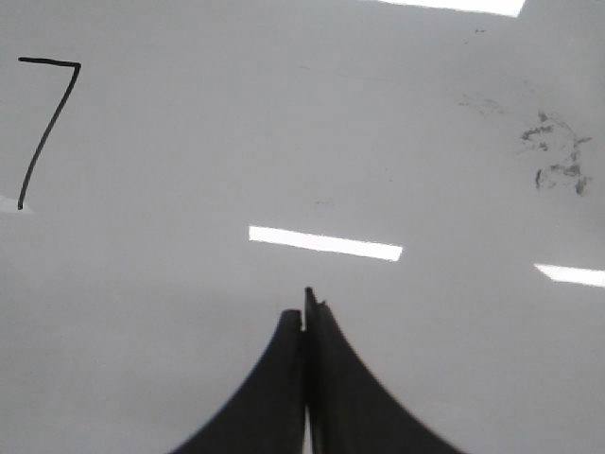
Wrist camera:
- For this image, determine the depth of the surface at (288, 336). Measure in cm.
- I'd say 9.6 centimetres.
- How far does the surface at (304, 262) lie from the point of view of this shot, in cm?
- Somewhere near 32.9 centimetres.
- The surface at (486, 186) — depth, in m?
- It's roughly 0.340 metres from the lens.
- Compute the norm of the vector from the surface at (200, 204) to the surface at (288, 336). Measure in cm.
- It's about 24.7 centimetres.
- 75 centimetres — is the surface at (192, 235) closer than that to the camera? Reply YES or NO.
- YES.
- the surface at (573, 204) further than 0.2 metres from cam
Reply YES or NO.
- YES.
